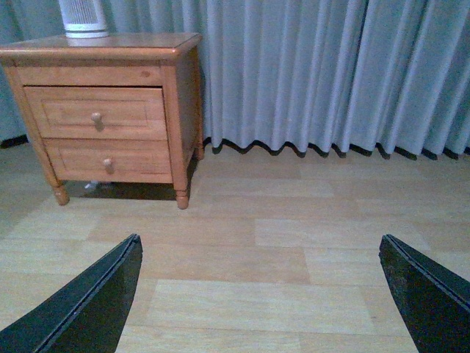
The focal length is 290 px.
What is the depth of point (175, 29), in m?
1.004
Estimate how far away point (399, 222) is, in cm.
94.8
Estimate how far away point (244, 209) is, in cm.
100.4
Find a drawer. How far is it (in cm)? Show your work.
Pixel: (66, 112)
Endpoints: (33, 112), (164, 114)
Span in the image = √((164 − 33)² + (114 − 112)²) = 131 px
Actual span ≈ 35.6 cm
Depth = focal length × actual span / span in the image = 290 × 35.6 / 131 = 78.8 cm
